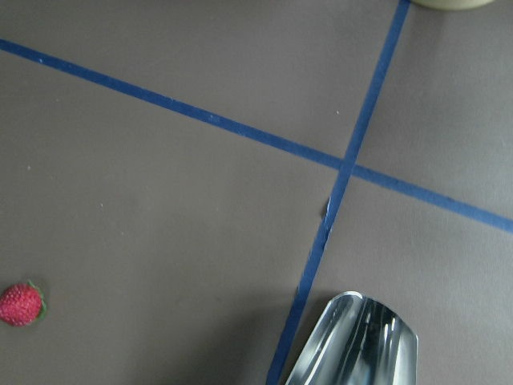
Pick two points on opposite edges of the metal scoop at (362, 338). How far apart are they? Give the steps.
Real span ≈ 8.5 cm
Endpoints: (309, 338), (417, 338)
Apparent span = 417 - 309 = 108 px
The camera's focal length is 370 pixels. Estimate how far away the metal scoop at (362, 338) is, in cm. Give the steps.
Depth = focal length * real span / apparent span = 370 * 8.5 / 108 = 29.1 cm
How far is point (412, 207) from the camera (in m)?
0.304
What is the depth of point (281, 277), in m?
0.302
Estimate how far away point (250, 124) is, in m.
0.318
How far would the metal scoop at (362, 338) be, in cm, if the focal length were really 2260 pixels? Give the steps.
Depth = focal length * real span / apparent span = 2260 * 8.5 / 108 = 177.9 cm
